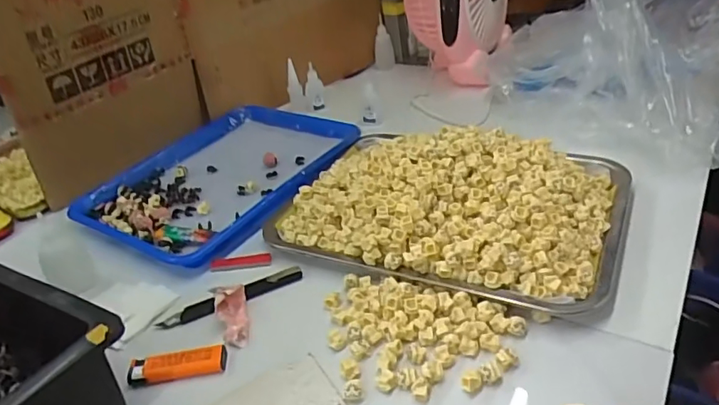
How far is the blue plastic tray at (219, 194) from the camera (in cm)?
71.6
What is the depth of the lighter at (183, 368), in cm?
45.5
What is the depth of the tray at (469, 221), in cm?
56.7
